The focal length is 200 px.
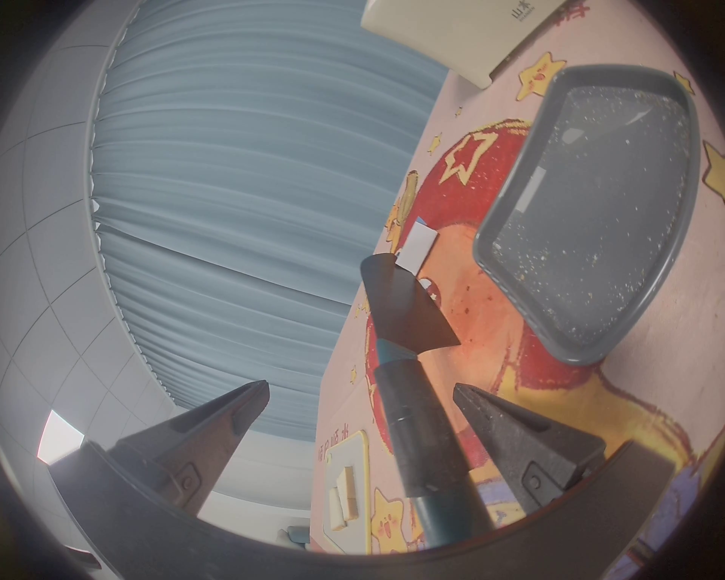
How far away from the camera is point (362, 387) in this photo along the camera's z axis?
30.4cm

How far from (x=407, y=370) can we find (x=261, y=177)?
3.304 feet

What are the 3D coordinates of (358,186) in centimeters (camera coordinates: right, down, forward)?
(-1.4, -46.7, 81.9)

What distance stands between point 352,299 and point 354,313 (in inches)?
24.03

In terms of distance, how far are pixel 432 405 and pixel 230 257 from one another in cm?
118.8

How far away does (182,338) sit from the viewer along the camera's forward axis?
4.406 feet

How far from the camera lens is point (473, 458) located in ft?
0.282

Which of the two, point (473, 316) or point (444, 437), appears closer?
point (444, 437)

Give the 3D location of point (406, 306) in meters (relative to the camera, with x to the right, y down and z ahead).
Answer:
(0.038, 0.013, 0.164)

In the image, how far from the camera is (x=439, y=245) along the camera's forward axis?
197 mm

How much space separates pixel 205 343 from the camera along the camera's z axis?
1.366 m

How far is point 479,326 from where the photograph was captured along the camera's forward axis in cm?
12.0

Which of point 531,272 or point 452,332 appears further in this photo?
point 452,332

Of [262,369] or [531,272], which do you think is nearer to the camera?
[531,272]

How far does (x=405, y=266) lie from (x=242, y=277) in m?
1.096

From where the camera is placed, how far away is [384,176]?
799 millimetres

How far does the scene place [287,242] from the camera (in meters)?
0.955
